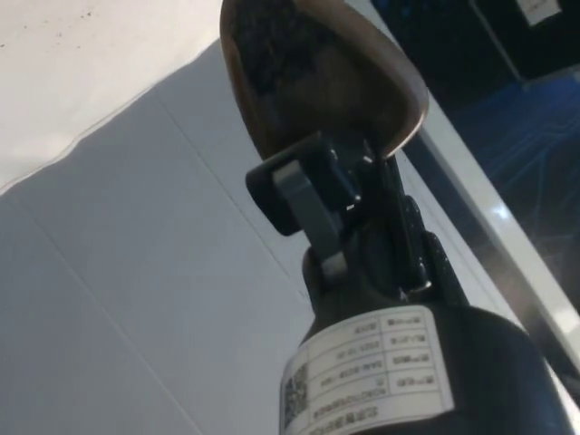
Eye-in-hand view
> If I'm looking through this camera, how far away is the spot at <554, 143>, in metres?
2.441 metres or so.
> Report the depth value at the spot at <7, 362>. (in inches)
49.9 inches.
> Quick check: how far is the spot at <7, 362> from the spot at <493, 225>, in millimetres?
I get 1461 millimetres.
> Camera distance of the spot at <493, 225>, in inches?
Approximately 71.9 inches.
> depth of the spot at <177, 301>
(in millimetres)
That's 1323 millimetres.
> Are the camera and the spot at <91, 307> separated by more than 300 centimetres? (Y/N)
N
